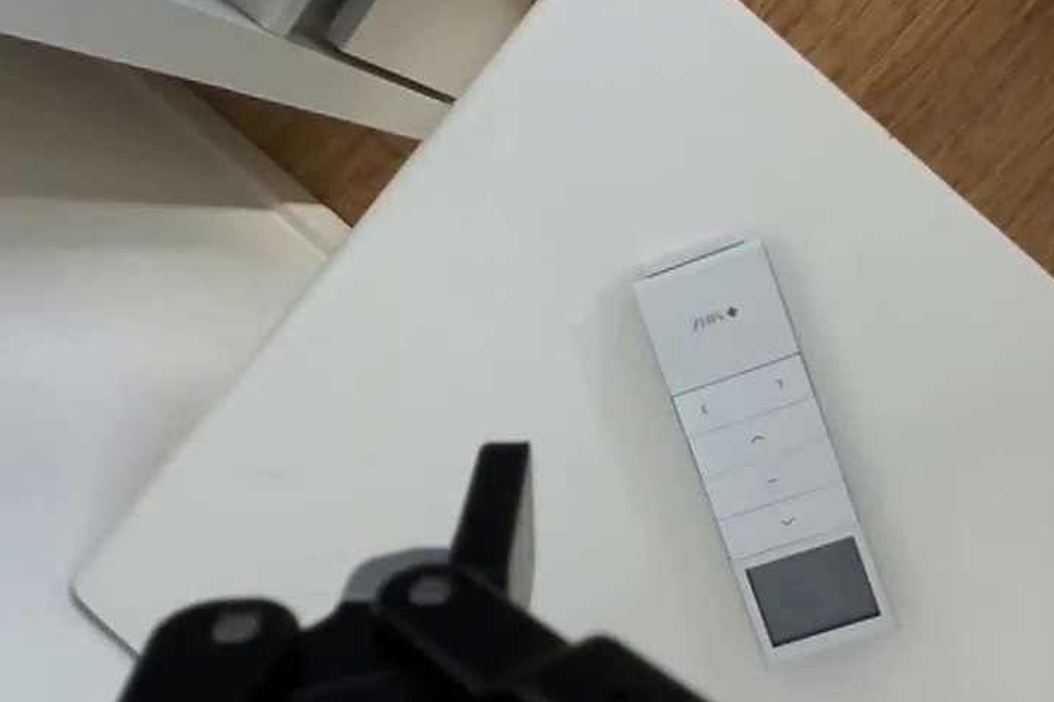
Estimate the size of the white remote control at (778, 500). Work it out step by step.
Physical size ≈ 12.8 cm
Edges: (694, 257), (829, 646)
Apparent size = √((829 - 694)² + (646 - 257)²) = 412 px
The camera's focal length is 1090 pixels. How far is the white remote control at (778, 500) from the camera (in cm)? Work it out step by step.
Depth = focal length × physical size / apparent size = 1090 × 12.8 / 412 = 33.9 cm
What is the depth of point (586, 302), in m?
0.351
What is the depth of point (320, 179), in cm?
103.5
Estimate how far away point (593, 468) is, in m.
0.357
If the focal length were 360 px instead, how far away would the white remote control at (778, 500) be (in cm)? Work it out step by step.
Depth = focal length × physical size / apparent size = 360 × 12.8 / 412 = 11.2 cm
